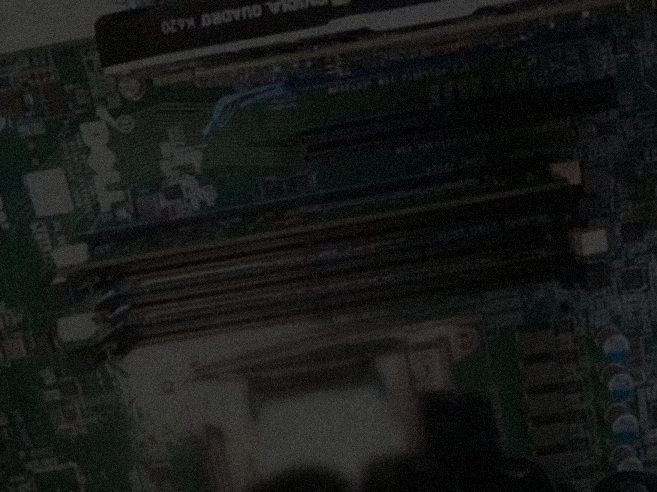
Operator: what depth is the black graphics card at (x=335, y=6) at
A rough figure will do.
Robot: ~12 centimeters
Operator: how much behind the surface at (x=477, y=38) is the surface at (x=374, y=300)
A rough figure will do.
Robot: ~7 centimeters
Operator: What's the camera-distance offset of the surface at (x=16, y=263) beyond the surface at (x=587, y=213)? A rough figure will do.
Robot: ~4 centimeters
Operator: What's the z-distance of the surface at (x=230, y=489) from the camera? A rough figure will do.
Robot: ~22 centimeters
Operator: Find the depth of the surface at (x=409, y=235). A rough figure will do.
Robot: ~20 centimeters
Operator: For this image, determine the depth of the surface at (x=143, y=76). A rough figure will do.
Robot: ~14 centimeters
